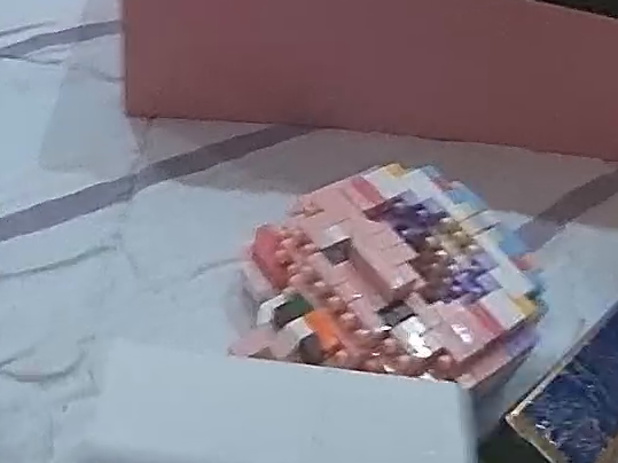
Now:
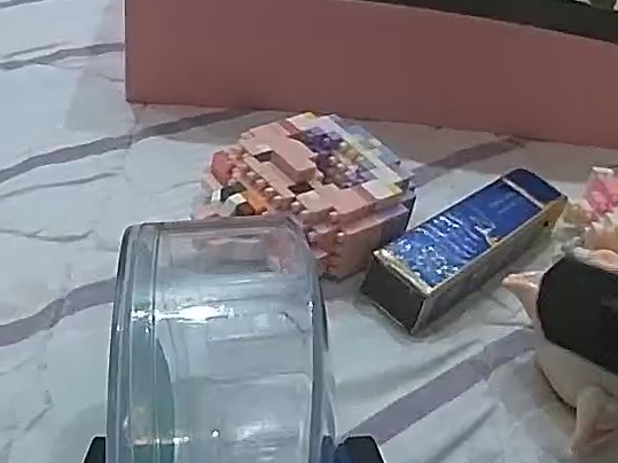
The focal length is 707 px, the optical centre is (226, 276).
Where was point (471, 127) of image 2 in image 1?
[573, 151]
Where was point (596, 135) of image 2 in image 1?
out of view
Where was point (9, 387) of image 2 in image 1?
out of view
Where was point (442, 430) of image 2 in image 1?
out of view
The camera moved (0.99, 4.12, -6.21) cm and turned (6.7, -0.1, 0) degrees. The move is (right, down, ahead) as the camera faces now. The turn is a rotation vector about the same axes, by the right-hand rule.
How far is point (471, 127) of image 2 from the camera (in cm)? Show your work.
In image 1: (573, 151)
Lens distortion: too large to triangulate
Depth ≈ 24.4 cm
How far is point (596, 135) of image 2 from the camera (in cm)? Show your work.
In image 1: out of view, so can't triangulate
Depth ≈ 24.4 cm
